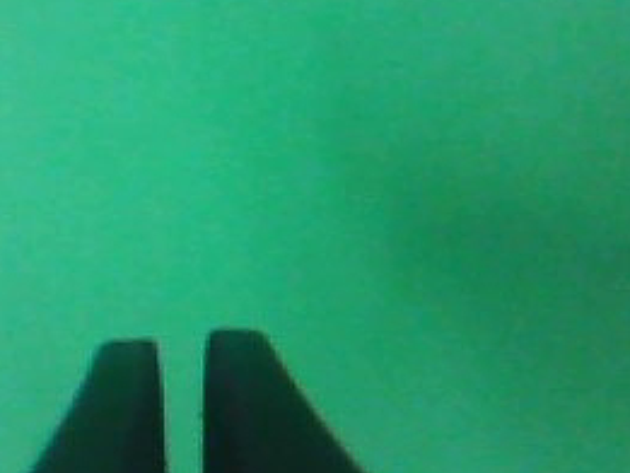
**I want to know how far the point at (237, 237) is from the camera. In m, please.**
0.17 metres.

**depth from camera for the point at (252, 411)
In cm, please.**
10 centimetres.

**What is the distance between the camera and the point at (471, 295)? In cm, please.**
17 centimetres.

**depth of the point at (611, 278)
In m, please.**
0.16 metres.

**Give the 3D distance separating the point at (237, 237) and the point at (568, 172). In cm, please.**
5 centimetres.

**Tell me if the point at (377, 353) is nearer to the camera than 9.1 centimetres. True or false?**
False.

